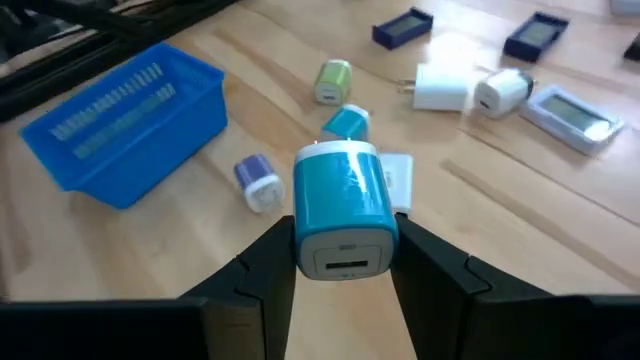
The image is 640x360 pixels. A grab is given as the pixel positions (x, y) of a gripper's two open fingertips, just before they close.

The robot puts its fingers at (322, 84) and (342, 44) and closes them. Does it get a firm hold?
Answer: No

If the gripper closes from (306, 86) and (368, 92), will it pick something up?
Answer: Yes

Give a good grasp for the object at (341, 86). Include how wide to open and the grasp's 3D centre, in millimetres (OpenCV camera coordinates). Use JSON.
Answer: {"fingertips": [[312, 87], [360, 92]], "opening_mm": 50, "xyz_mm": [18, -88, 326]}

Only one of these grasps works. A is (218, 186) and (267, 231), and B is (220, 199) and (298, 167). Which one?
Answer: B

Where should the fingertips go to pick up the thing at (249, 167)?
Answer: [[234, 203], [289, 174]]

